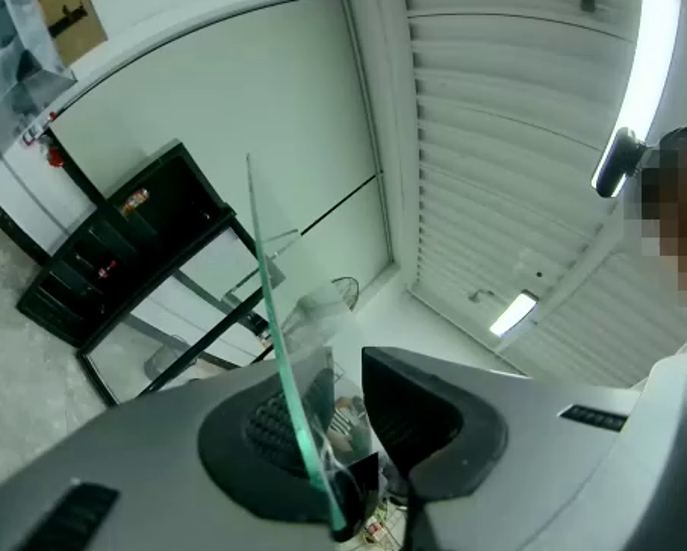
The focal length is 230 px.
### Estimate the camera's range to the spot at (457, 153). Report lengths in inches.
70.3 inches

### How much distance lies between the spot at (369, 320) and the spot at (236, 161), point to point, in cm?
309.1 centimeters

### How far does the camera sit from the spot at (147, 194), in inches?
31.1 inches

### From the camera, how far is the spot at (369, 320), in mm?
3755 millimeters

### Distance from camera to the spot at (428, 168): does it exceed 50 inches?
yep

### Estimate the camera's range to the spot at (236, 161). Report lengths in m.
1.286 meters

